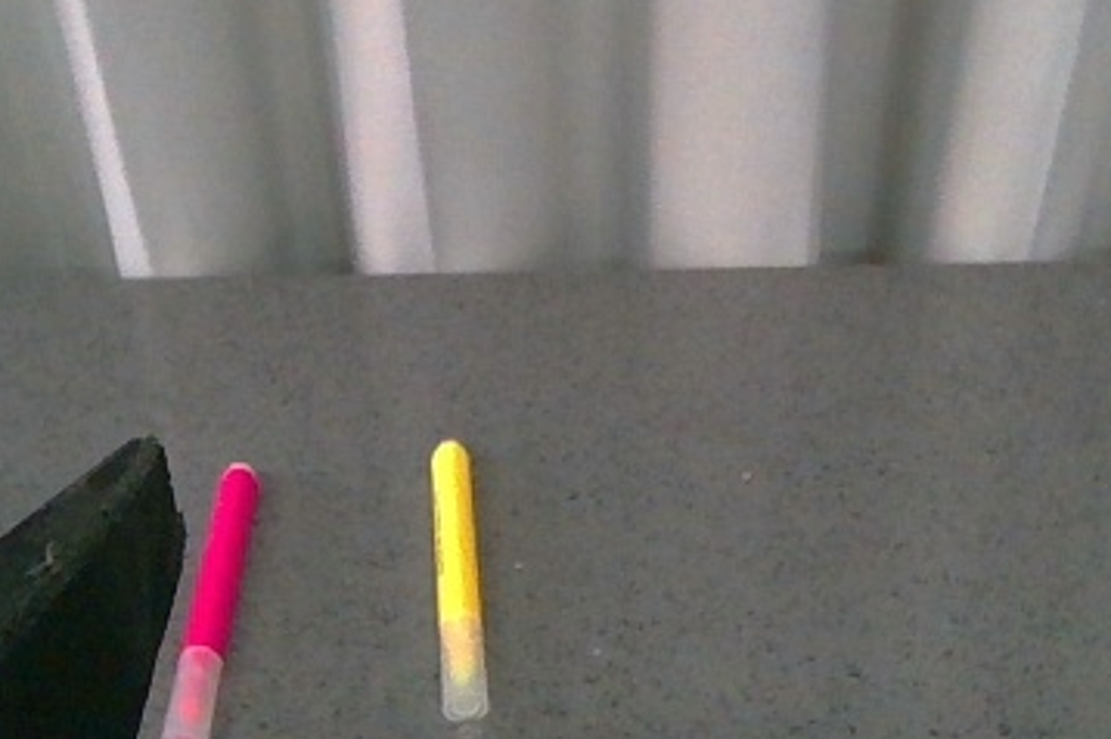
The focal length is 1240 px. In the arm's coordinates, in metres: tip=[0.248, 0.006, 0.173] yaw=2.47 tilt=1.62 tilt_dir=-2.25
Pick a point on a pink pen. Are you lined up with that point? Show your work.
Pink pen: pixel (193, 703)
Where the gripper would land, going straight down: below the image
Error right in the image ≈ -0.141 m
Error up in the image ≈ 0.215 m
Image right, in the arm's axes = (cos(yaw), sin(yaw)) = (cos(2.47), sin(2.47)) = (-0.783, 0.622)
Image up, in the arm's axes = (-sin(yaw), cos(yaw)) = (-0.622, -0.783)
Move = error right × image right + error up × image up = -0.141 × (-0.783, 0.622) + 0.215 × (-0.622, -0.783) = (-0.023, -0.256) m
New position = tip + move = (0.248, 0.006) + (-0.023, -0.256) = (0.225, -0.250) m
Distance to move = √((-0.023)² + (-0.256)²) = 0.257 m
Lined up (within 0.02 m)? 0.257 ≥ 0.02, so no
